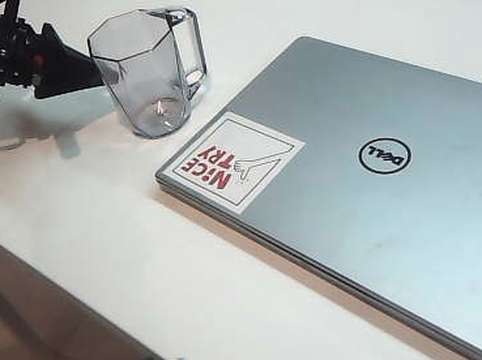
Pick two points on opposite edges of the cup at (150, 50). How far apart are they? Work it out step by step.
Real size ≈ 11.8 cm
Edges: (131, 12), (186, 121)
Size in the image = sqrt((186 - 131)^2 + (121 - 12)^2) = 122 px
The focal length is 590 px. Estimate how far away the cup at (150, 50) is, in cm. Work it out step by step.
Distance = focal length * real size / size in the image = 590 * 11.8 / 122 = 57.1 cm
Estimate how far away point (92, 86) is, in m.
0.586
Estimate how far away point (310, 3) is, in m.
0.699
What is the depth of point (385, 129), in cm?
49.8
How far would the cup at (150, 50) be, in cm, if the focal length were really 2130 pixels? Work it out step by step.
Distance = focal length * real size / size in the image = 2130 * 11.8 / 122 = 206.0 cm
